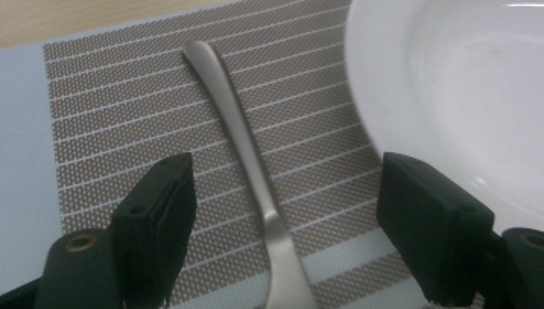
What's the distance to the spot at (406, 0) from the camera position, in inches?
About 6.4 in from the camera.
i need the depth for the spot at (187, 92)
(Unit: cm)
Depth: 16.8 cm.
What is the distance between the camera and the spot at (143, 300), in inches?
I'd say 2.7 in.
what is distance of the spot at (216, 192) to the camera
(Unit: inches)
Estimated at 5.8 in.
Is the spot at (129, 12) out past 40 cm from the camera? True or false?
false
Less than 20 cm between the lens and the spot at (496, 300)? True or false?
true
